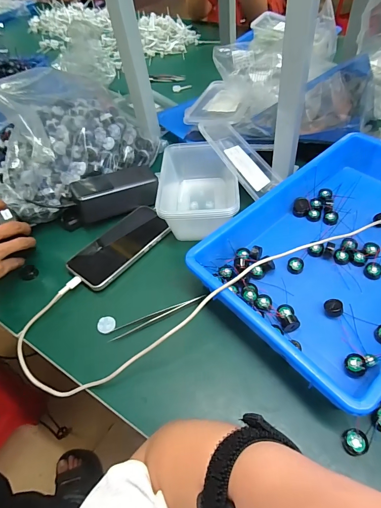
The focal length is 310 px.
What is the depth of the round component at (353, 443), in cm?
28.9
